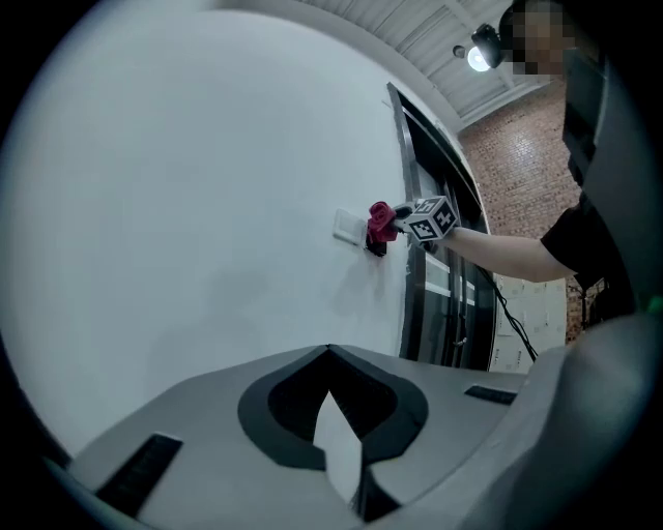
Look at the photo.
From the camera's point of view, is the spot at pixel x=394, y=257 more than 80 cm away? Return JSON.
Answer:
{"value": false}
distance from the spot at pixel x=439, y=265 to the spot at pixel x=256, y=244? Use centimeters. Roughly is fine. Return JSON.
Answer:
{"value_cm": 119}
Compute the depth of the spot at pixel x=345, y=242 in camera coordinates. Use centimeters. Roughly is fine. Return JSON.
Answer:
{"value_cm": 40}
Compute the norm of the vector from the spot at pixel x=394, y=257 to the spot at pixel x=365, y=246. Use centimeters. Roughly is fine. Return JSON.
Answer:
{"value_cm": 13}
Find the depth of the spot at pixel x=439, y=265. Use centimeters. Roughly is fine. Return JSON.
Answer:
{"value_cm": 102}
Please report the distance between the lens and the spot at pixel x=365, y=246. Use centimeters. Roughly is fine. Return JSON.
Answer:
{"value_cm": 43}
